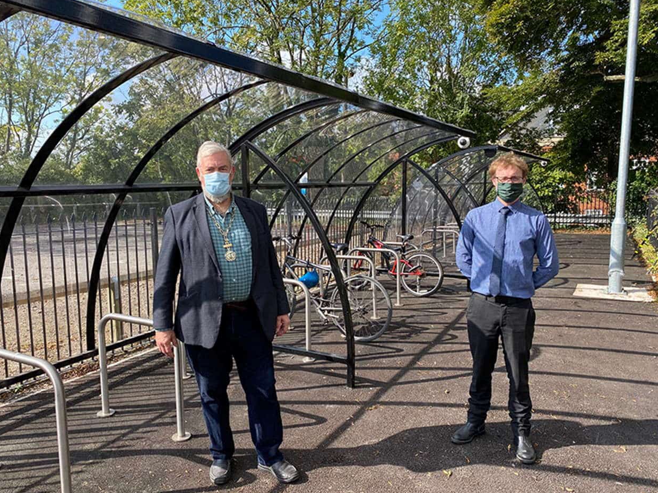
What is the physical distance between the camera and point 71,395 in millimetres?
4233

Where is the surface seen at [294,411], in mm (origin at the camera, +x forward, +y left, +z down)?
(3909, 260, 1234)

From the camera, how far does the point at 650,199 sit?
43.2 feet

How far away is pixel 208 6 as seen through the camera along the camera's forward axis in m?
20.4

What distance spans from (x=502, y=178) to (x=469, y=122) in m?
18.7

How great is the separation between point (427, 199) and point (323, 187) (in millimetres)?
4667

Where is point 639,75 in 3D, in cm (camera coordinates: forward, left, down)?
(1643, -973, -538)

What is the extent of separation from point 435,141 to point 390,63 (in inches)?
543

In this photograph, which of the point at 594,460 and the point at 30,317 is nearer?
the point at 594,460

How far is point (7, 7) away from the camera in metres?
2.56

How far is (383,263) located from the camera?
9.92 meters

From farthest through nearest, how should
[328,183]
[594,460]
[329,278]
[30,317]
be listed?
1. [328,183]
2. [329,278]
3. [30,317]
4. [594,460]

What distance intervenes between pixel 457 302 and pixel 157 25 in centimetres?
594

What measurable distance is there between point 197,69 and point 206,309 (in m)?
2.19

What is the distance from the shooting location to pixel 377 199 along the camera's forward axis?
1170cm

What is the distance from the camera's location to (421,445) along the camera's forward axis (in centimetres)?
337

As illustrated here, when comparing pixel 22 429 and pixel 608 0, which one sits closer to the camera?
pixel 22 429

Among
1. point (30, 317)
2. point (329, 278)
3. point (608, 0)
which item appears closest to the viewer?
point (30, 317)

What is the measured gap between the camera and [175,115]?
190 inches

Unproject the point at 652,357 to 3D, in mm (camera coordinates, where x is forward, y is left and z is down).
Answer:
(5088, -3152, 1082)

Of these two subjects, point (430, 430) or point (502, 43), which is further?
point (502, 43)

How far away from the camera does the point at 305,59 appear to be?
20.5 m

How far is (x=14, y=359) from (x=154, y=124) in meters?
2.82
